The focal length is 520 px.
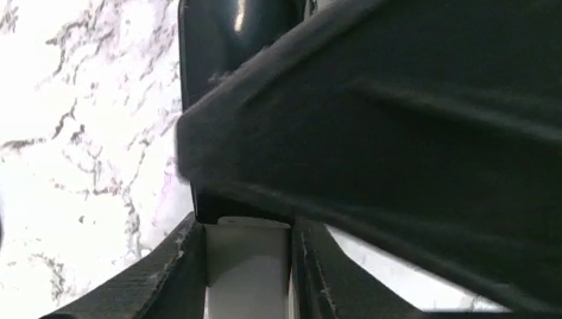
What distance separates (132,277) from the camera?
9.0 centimetres

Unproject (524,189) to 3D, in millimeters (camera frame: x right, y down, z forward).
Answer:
(31, 4, 66)

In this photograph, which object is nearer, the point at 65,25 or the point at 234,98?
the point at 234,98

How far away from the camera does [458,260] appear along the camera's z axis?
7.1 centimetres

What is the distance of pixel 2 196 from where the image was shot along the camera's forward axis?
18.4 centimetres

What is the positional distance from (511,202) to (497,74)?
0.057 ft

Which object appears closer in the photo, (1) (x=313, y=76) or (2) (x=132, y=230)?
(1) (x=313, y=76)

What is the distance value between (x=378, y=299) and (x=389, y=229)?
0.014m

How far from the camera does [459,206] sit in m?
0.071

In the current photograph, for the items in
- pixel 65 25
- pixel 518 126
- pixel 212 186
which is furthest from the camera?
pixel 65 25

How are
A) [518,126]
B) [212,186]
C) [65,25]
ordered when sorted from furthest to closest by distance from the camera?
[65,25]
[212,186]
[518,126]

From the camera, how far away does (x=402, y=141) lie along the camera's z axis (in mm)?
69

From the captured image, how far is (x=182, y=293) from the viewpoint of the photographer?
87mm

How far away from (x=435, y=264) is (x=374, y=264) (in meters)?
0.138

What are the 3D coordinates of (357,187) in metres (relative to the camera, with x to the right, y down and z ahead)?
(0.011, 0.004, 0.075)

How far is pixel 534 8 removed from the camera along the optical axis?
0.058m

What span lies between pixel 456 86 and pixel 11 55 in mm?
167

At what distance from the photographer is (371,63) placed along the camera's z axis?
67 mm

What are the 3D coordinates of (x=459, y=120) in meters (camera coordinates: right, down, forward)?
(0.023, -0.005, 0.065)

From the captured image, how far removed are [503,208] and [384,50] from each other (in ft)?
0.086

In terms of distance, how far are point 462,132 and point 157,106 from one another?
141mm

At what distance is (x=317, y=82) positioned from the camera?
0.231 ft

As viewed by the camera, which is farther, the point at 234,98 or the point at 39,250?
the point at 39,250
